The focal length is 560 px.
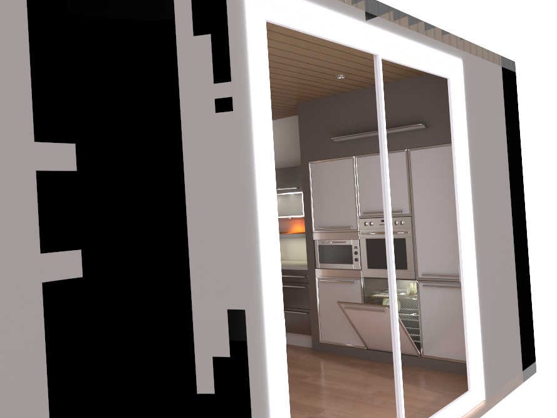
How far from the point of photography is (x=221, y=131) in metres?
2.38

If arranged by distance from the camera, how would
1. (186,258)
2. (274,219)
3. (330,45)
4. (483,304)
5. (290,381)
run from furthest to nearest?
(290,381) > (483,304) > (330,45) > (274,219) > (186,258)

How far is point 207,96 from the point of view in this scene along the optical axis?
2.33m

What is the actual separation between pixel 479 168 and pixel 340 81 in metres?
1.51

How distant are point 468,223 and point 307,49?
1.80 meters

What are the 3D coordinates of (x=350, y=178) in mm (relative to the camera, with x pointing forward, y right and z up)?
(5632, 732, 312)

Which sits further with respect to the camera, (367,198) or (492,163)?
(367,198)

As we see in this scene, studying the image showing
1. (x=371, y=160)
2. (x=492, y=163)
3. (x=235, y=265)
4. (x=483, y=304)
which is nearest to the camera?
(x=235, y=265)

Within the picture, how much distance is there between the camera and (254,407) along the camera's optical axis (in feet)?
8.05

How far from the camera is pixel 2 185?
1.71 m

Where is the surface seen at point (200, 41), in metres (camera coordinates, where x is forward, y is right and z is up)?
(2.32, -0.33, 0.70)

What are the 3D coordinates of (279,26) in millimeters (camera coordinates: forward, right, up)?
(3461, 4, 1142)

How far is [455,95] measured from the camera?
14.0 ft

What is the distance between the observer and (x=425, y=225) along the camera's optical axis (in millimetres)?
5099

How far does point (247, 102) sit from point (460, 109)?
7.72 feet

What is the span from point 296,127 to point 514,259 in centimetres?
308

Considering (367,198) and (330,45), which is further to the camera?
(367,198)

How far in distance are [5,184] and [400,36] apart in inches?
105

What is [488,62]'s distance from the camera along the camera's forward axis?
4665 mm

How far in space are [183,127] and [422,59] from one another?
2.26 m

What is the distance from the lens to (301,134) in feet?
19.8

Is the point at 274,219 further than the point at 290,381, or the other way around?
the point at 290,381

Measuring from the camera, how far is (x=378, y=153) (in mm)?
5394
